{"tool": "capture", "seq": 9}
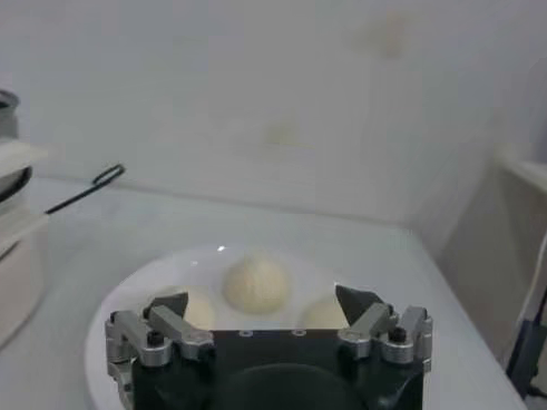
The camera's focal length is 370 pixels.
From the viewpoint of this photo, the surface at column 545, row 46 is 61.6 centimetres away.
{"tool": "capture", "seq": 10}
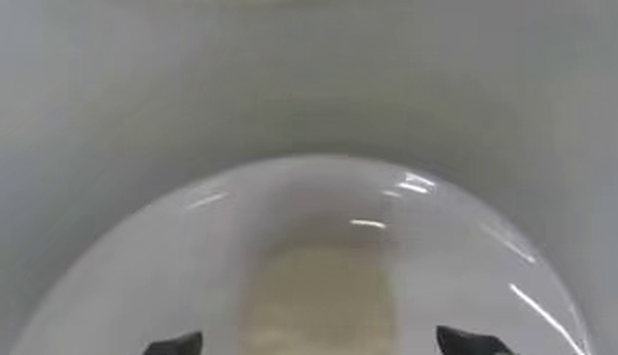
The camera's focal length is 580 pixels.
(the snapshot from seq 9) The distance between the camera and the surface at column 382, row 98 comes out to 64.5 centimetres.
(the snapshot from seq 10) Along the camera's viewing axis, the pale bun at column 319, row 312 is 28.8 centimetres out.
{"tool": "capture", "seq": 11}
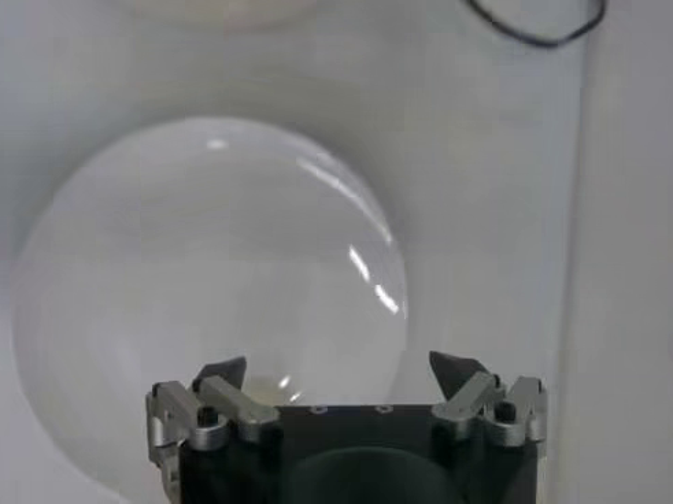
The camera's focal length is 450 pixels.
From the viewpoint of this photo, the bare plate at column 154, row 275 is 35.5 centimetres away.
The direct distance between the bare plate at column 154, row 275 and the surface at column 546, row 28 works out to 45.7 centimetres.
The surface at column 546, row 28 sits 47.5 centimetres from the camera.
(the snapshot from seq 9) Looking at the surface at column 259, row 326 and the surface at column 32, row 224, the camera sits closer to the surface at column 32, row 224.
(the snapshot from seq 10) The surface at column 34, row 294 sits 26.7 centimetres from the camera.
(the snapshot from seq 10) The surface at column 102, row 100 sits 28.0 centimetres from the camera.
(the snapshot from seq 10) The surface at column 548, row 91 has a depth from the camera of 33.3 centimetres.
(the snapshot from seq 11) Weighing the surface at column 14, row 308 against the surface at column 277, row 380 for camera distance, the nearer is the surface at column 14, row 308.
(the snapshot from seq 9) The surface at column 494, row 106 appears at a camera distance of 64.9 centimetres.
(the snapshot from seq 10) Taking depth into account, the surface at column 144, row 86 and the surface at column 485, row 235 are 18.6 centimetres apart.
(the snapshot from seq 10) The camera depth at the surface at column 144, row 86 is 28.4 centimetres.
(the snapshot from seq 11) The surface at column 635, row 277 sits 43.9 centimetres from the camera.
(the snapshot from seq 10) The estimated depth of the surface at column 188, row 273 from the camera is 26.9 centimetres.
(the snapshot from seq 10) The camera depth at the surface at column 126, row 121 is 28.1 centimetres.
